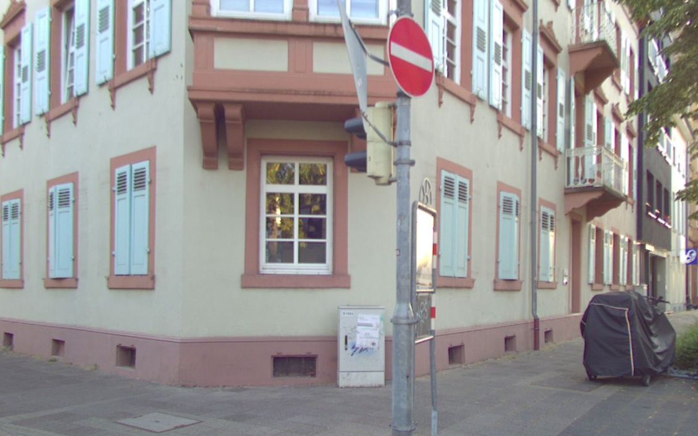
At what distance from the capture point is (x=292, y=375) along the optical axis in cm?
835

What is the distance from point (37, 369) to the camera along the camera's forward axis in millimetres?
10078

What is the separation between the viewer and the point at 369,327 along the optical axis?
25.8ft

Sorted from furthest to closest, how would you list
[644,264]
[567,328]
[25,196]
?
1. [644,264]
2. [567,328]
3. [25,196]

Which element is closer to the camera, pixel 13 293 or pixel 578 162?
pixel 13 293

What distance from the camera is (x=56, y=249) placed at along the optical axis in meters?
10.9

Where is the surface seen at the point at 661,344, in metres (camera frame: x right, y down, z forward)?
(4.28, 1.68, 8.37)

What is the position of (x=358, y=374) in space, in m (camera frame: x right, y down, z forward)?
(0.13, 1.94, 7.81)

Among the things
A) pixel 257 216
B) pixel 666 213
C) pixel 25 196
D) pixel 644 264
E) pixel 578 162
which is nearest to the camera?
pixel 257 216

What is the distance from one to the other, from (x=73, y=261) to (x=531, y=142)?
30.3 ft

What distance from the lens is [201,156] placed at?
8356mm

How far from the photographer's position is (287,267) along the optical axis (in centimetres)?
850

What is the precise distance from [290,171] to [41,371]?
5108 mm

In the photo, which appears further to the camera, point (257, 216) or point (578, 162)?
point (578, 162)

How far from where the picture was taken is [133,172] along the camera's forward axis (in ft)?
30.4

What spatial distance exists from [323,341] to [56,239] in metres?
5.70

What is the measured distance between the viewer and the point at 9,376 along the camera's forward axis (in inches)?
368

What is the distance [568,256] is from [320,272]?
9013mm

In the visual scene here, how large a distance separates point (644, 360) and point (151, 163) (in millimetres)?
7311

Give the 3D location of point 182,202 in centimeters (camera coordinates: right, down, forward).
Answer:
(-220, -19, 828)

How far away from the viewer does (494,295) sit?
440 inches

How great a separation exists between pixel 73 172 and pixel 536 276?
29.7 ft

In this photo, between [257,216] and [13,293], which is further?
[13,293]
